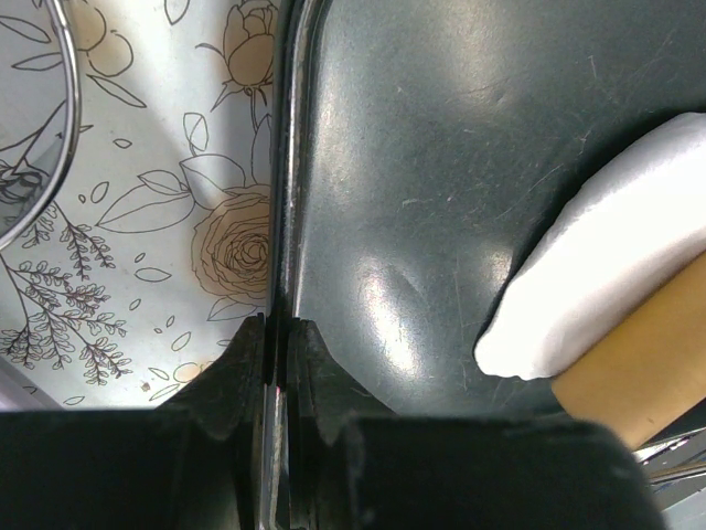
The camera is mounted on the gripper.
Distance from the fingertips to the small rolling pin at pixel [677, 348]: 0.17 meters.
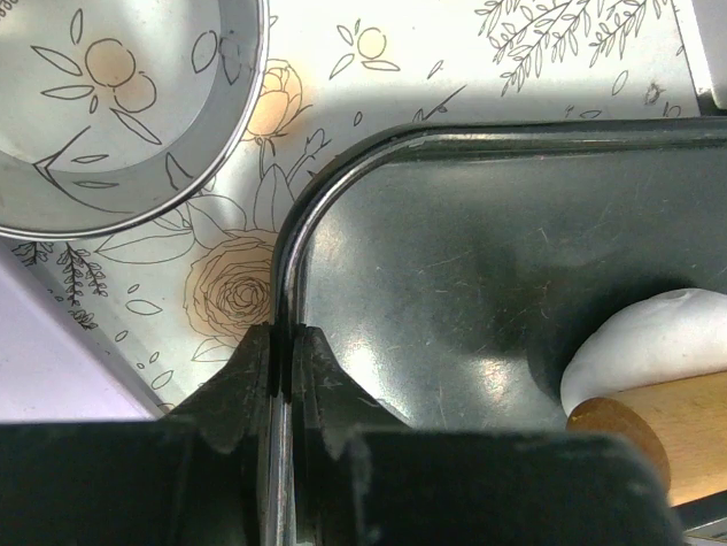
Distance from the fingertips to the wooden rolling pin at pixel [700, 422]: 0.15 meters.
